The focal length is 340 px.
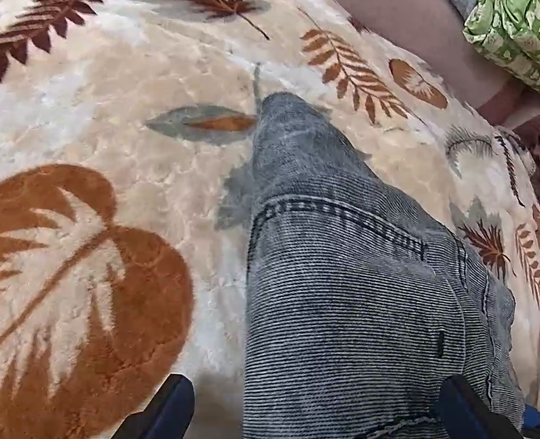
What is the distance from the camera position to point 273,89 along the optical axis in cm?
24.4

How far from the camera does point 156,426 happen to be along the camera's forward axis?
0.250ft

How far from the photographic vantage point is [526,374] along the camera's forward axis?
0.797ft

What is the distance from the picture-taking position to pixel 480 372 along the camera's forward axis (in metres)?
0.13

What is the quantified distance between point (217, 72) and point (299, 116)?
0.09m

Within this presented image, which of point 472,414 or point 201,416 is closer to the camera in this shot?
point 472,414

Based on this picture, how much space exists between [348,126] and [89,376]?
9.96 inches

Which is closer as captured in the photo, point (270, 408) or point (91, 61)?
point (270, 408)

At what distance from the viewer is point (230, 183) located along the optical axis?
18.3 centimetres

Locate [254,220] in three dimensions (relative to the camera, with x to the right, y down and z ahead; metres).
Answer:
(-0.006, 0.000, 0.139)

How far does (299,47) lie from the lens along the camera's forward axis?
308 mm

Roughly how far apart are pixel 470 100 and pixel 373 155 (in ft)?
1.69

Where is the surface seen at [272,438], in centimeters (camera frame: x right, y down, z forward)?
(-0.1, 6.6, 8.9)

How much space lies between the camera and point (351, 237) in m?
0.13

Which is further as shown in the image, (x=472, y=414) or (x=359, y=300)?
(x=359, y=300)

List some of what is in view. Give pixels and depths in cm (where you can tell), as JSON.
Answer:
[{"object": "cream blanket", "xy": [35, 125]}, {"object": "green patterned cloth", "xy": [536, 37], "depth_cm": 37.7}]

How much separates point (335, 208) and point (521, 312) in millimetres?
314

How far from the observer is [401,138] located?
0.28 metres
